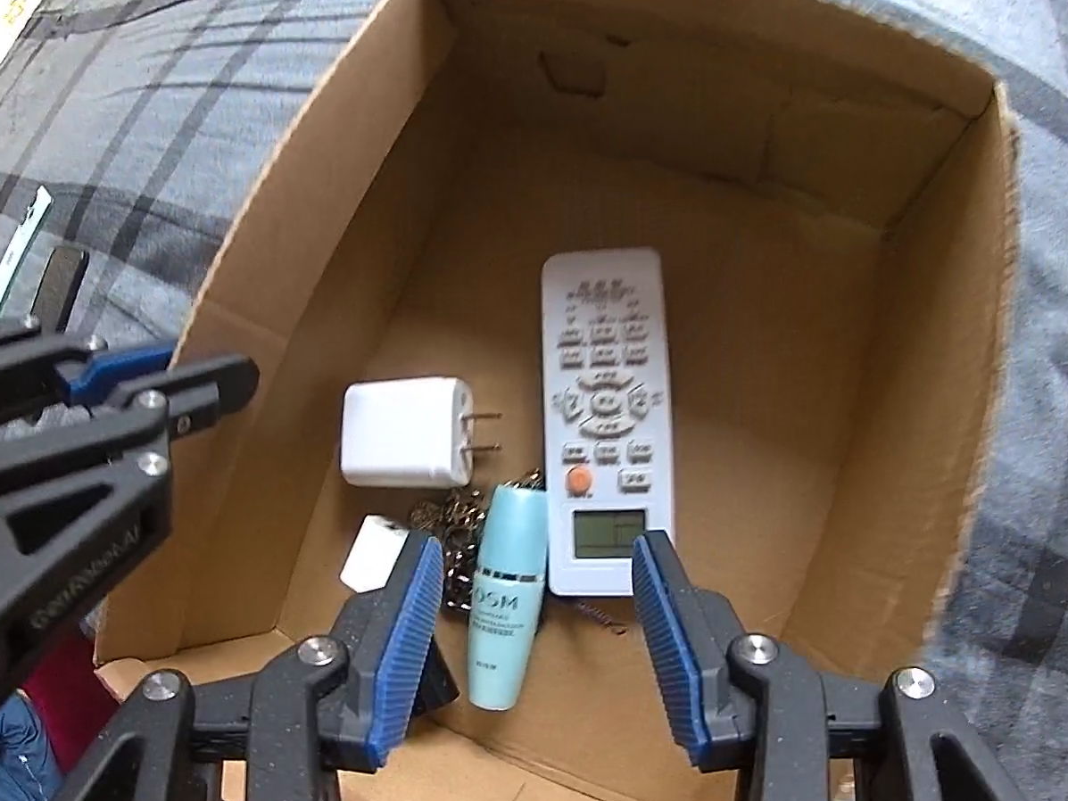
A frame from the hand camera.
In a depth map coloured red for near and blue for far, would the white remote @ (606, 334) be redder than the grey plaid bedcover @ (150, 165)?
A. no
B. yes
B.

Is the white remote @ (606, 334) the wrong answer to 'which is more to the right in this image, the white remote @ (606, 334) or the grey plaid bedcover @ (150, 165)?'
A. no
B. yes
A.

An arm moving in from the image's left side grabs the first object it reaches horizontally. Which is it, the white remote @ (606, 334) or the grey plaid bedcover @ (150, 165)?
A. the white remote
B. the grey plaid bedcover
B.

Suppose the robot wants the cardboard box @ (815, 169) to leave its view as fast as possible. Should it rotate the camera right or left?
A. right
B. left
B.

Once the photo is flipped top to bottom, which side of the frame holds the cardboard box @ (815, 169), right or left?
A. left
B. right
B.

